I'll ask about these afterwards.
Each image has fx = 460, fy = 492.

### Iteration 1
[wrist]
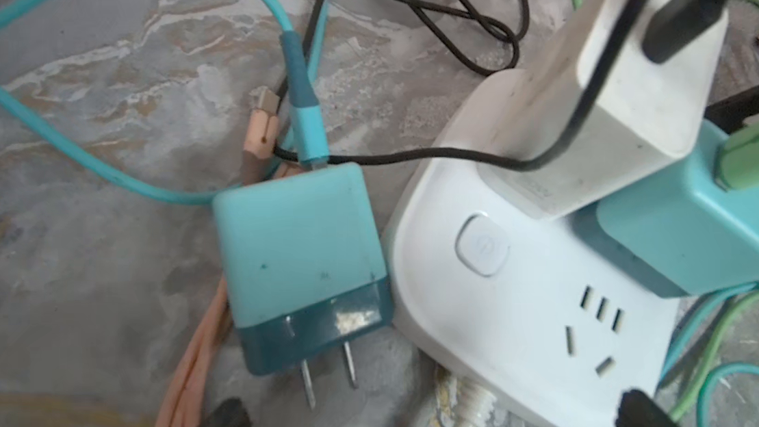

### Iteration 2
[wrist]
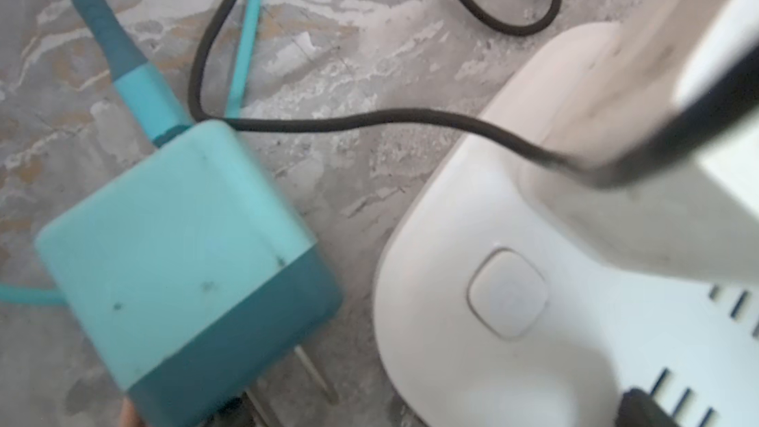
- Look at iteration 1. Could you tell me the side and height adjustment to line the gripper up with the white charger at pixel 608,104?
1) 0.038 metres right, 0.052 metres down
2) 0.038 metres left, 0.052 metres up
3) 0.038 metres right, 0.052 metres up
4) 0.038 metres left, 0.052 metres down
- 3
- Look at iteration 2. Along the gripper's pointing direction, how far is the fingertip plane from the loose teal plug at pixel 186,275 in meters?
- 0.006 metres
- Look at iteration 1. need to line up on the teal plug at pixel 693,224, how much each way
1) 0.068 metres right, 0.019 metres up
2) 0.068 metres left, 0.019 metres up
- 1
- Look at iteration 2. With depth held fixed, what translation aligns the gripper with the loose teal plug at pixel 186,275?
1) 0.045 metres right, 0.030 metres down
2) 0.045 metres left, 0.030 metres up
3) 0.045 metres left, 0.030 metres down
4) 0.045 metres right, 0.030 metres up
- 2
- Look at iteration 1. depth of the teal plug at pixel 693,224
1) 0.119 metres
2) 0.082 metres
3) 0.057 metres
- 1
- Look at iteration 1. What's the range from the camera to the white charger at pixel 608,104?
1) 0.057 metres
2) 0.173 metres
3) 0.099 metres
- 3
